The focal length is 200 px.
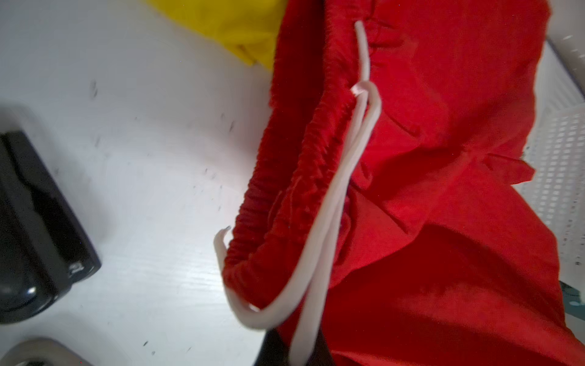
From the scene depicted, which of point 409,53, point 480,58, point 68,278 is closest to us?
point 68,278

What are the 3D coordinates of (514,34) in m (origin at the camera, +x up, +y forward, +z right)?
(0.159, 0.243, 0.265)

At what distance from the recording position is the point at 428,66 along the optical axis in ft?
0.66

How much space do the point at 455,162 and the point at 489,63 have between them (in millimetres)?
131

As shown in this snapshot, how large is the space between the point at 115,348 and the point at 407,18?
35.3 cm

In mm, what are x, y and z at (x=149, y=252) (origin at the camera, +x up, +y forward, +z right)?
(-58, 172, -119)

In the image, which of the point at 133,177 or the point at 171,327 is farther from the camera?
the point at 171,327

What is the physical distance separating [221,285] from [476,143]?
0.33 meters

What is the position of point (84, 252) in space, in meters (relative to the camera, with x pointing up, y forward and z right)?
(-0.051, 0.149, -0.151)

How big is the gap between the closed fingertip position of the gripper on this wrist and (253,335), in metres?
0.17

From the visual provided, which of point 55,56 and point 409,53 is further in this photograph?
point 409,53

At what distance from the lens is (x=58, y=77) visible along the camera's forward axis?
0.14 metres

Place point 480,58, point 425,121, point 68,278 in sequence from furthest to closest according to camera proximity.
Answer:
point 480,58
point 425,121
point 68,278

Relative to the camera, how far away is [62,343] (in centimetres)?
15.5

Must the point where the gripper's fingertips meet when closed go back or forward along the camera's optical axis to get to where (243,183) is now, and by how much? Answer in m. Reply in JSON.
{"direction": "forward", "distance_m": 0.103}

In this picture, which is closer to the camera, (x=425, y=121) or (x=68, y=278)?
(x=68, y=278)

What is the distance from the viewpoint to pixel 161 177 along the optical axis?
17.0cm

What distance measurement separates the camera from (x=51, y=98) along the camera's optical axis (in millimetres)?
140

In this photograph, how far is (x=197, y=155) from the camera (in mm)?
179

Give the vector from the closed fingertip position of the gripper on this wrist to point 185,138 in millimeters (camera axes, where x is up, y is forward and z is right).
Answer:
(82, 80, -89)

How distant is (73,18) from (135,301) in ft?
0.66

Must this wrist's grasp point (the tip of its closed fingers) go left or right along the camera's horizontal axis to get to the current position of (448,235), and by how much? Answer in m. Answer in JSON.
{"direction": "right", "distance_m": 0.175}

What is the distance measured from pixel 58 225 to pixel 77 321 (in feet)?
0.25

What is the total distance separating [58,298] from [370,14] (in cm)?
26.6

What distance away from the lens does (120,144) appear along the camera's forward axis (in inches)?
6.19

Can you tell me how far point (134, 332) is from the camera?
0.569 ft

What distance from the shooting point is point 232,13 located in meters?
0.16
